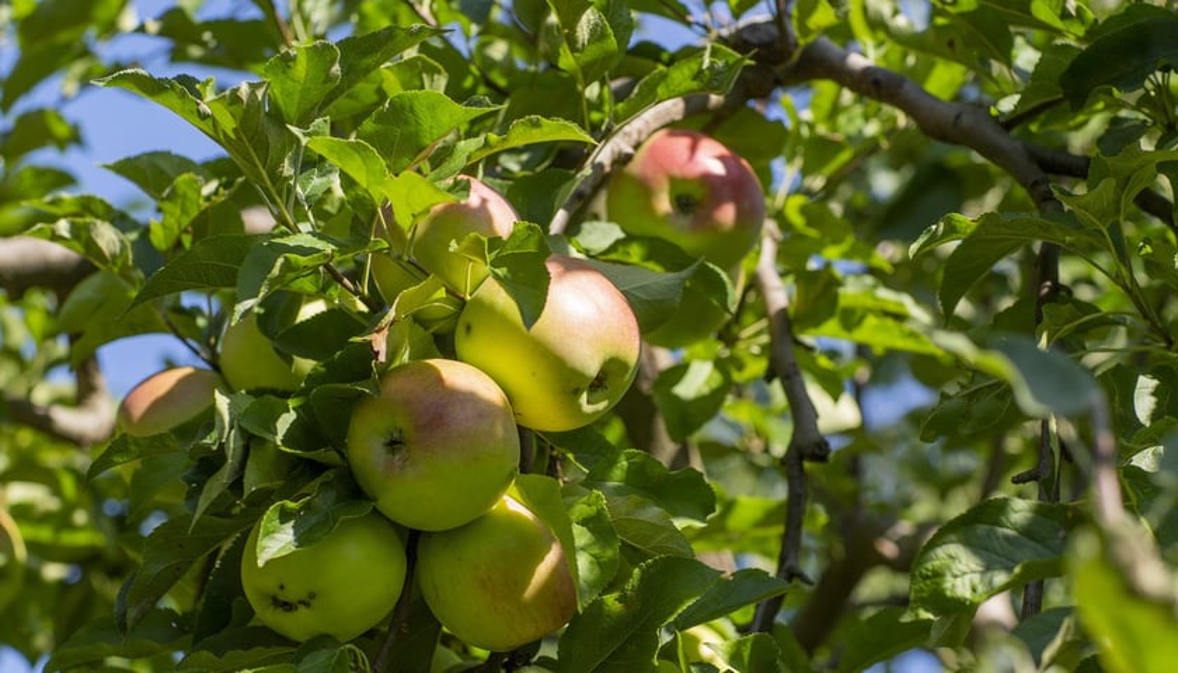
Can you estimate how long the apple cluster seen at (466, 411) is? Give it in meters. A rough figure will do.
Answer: Approximately 0.26 m
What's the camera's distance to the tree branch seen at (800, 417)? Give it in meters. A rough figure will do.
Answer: Approximately 1.02 m
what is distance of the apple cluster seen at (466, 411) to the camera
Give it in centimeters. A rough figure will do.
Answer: Approximately 75 cm
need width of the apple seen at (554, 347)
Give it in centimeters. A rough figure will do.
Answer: Approximately 7 cm
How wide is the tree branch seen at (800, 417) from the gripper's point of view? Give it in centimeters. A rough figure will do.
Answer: Approximately 1 cm
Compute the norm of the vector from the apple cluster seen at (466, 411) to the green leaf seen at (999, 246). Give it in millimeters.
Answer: Approximately 262 mm
